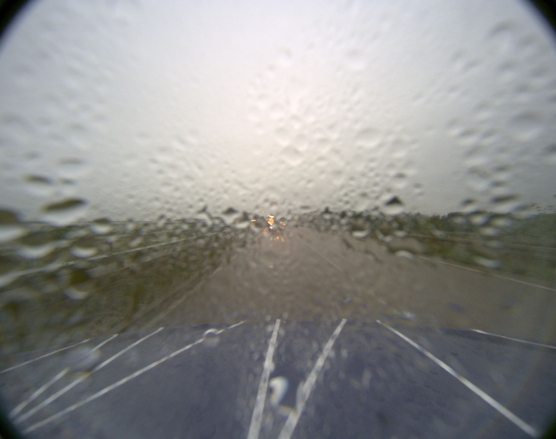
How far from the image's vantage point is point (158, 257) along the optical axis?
496cm

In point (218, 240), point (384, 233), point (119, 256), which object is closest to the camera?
point (119, 256)

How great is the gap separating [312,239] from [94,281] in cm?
1430

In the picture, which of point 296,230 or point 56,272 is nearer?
point 56,272

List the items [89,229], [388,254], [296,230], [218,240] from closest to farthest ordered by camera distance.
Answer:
[89,229], [388,254], [218,240], [296,230]

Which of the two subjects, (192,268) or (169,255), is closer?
(169,255)

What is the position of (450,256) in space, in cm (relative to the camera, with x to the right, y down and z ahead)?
(607, 122, 692)

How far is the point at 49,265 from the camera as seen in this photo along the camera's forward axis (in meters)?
5.74

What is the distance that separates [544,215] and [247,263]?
11.0m

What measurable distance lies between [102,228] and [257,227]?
73.9 feet

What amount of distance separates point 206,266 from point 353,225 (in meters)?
16.5

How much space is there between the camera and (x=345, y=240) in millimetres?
15285

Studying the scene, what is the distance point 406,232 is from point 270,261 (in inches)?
290

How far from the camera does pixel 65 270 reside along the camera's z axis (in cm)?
578

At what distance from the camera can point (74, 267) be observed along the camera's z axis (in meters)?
6.13

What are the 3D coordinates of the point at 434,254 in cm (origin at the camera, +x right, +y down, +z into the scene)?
(599, 129, 754)

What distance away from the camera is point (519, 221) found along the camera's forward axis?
26.4 ft

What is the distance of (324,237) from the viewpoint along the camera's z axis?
17.8m

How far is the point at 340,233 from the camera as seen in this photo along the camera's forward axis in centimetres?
2055

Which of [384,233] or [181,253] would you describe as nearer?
[181,253]

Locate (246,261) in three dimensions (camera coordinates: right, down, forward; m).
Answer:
(-1.34, 1.63, 7.96)

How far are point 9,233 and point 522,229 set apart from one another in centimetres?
1707

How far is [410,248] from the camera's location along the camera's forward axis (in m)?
9.20
